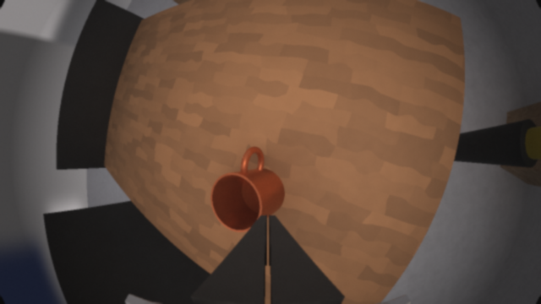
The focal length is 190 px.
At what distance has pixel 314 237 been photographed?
28.9 cm

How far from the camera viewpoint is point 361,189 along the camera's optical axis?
262 millimetres

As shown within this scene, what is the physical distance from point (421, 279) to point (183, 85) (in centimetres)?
145.8

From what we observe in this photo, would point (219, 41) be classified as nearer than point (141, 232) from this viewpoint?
Yes

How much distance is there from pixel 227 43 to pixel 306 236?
417mm

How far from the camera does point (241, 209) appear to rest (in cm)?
31.3

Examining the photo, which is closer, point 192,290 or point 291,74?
point 291,74

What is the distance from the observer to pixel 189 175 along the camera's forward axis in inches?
15.71

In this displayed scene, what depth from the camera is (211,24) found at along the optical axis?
0.39 meters

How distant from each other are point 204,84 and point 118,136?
49.7 centimetres

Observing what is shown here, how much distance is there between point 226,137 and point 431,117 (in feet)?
1.18

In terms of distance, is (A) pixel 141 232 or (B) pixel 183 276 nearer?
(B) pixel 183 276

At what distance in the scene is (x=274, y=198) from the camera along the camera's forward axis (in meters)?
0.27

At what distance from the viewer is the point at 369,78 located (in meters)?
0.26

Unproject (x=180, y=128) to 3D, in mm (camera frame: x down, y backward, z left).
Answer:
(-55, -413, 213)

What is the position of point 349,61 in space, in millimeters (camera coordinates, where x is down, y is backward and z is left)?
(-148, -267, -129)

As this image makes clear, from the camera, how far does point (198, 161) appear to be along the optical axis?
388 mm
